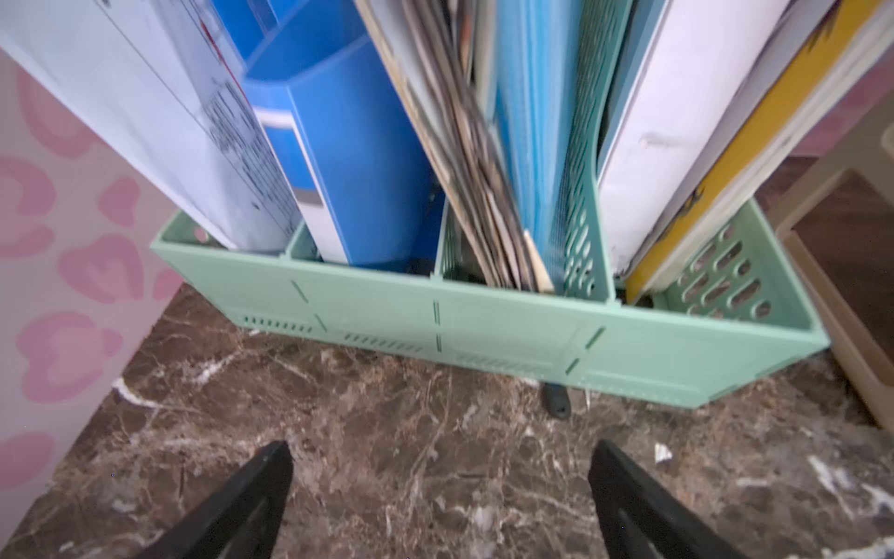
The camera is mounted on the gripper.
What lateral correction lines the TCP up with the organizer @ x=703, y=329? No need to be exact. About 4in right, I think.
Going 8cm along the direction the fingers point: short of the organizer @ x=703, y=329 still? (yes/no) no
